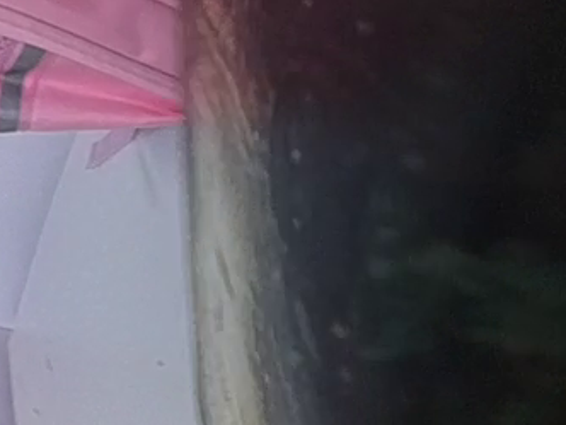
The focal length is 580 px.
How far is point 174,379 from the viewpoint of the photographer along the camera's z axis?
0.966 ft

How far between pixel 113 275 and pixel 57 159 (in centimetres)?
32.5

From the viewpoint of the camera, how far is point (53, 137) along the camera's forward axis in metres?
0.651

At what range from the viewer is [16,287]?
2.429 ft

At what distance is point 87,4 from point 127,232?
252 millimetres

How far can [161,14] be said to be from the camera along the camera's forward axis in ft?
0.552

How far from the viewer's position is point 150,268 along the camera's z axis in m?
0.348

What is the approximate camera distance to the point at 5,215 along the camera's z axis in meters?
0.679

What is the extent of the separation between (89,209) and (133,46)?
0.341m

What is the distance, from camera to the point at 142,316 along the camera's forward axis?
1.133ft

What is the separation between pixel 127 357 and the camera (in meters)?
0.352

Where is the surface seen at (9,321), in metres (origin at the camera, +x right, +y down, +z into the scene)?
(-0.394, 0.160, 0.766)

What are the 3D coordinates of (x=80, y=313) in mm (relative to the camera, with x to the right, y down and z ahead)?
(-164, 82, 450)

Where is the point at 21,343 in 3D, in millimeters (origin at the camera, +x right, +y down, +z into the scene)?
(-313, 159, 637)

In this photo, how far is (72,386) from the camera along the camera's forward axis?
17.19 inches

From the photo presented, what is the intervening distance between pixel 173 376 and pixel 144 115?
0.140 m
